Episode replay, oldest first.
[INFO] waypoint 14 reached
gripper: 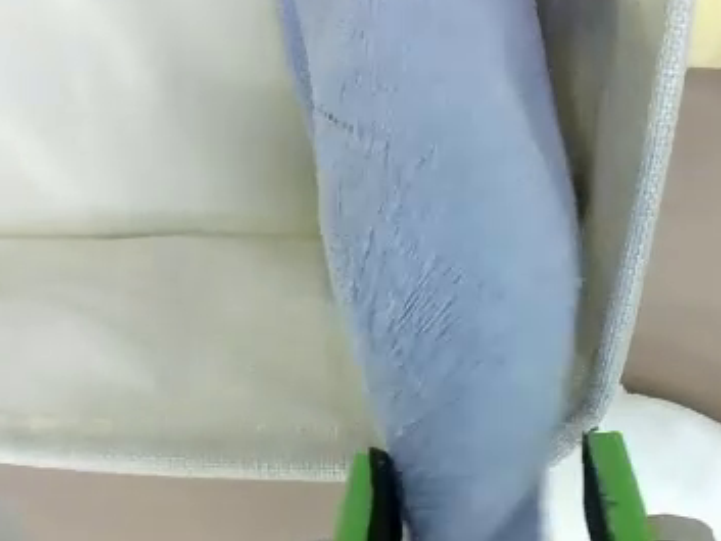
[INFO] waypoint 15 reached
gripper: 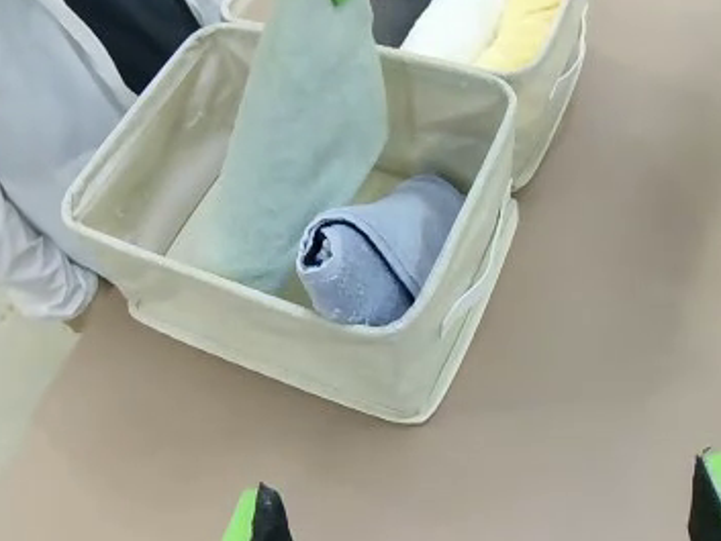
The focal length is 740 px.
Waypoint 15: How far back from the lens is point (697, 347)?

about 520 mm

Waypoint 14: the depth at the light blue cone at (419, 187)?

about 161 mm

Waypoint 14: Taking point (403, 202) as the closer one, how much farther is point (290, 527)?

about 267 mm

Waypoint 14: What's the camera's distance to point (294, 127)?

about 296 mm

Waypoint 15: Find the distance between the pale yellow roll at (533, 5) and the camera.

about 622 mm

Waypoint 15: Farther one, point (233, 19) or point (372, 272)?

point (233, 19)

